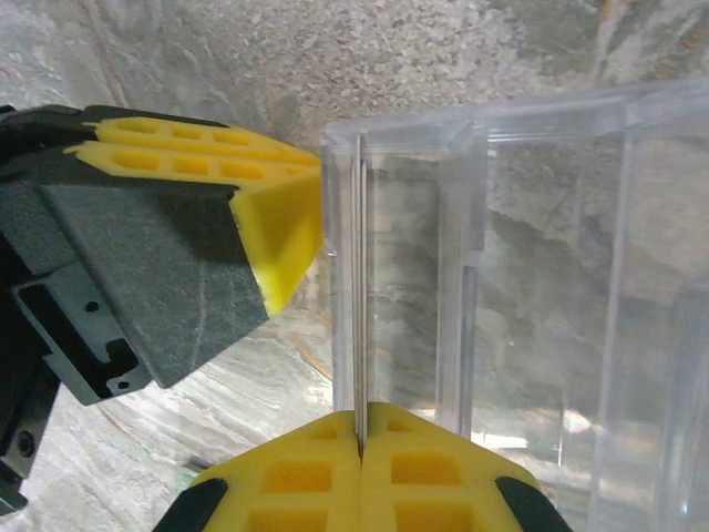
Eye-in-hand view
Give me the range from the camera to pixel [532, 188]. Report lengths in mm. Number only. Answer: 115
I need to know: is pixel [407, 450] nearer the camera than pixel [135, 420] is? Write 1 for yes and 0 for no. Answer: 1
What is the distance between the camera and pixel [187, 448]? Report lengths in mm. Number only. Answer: 196
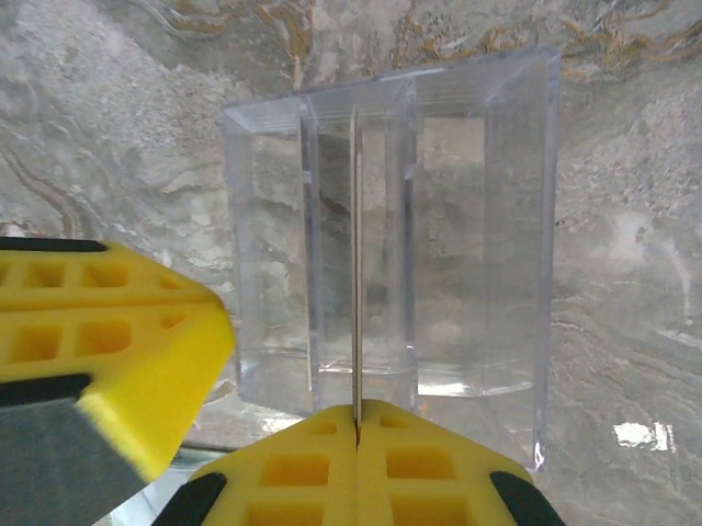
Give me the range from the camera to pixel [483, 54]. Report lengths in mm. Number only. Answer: 155
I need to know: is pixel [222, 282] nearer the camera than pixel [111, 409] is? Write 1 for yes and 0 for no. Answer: 0
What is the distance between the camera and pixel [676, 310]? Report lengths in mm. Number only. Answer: 147
